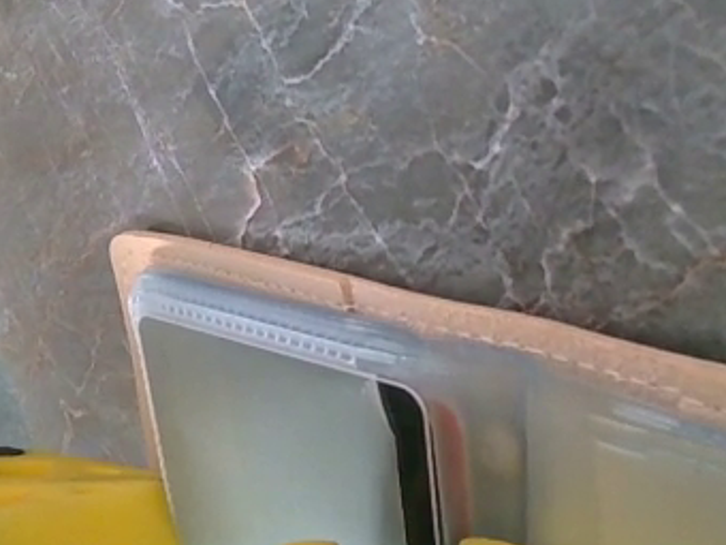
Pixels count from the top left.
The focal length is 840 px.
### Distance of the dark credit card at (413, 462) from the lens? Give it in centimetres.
9.5 centimetres

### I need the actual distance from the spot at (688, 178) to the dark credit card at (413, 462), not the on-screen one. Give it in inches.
1.8 inches

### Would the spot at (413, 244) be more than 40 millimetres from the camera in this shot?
yep

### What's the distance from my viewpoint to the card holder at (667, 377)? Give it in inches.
2.8 inches

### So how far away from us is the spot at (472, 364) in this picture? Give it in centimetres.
8.6 centimetres

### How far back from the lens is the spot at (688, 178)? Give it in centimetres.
6.8 centimetres

